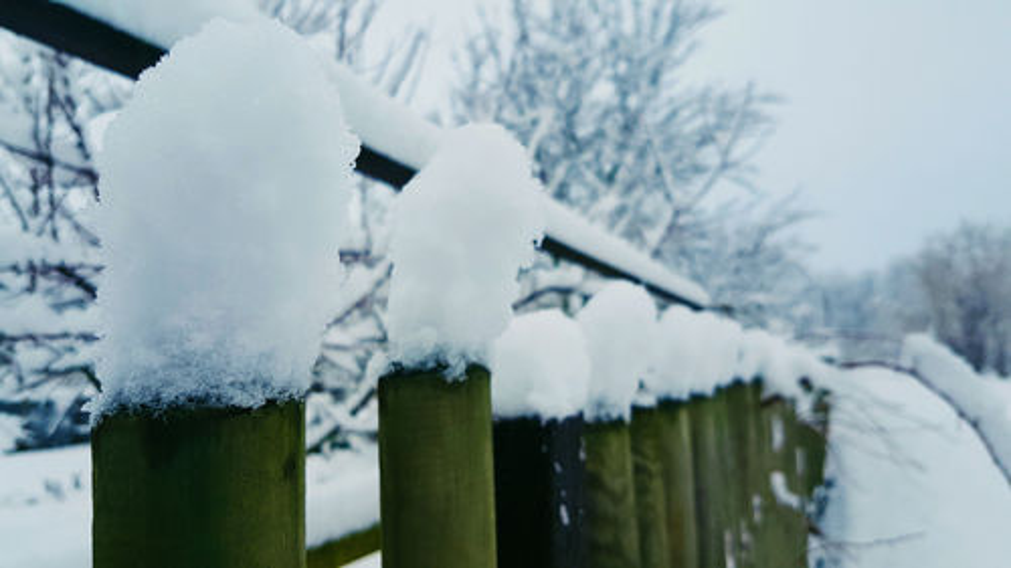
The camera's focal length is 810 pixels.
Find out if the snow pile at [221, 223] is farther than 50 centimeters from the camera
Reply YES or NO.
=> NO.
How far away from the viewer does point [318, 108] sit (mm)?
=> 413 millimeters.
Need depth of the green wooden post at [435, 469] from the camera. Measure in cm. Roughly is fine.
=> 55 centimeters.
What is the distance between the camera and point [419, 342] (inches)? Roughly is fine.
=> 22 inches.
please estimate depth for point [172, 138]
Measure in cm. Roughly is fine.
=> 39 centimeters.
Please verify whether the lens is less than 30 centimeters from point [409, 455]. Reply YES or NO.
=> NO.
